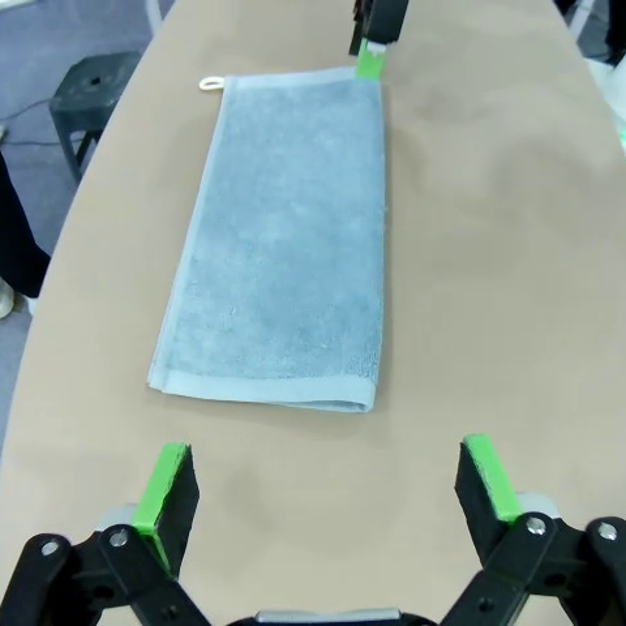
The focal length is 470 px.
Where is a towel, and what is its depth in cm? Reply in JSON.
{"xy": [273, 316], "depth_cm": 36.2}
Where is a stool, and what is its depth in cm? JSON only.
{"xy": [82, 104], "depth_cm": 109.6}
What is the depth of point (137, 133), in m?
0.441
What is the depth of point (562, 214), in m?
0.418
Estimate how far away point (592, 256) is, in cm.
40.2
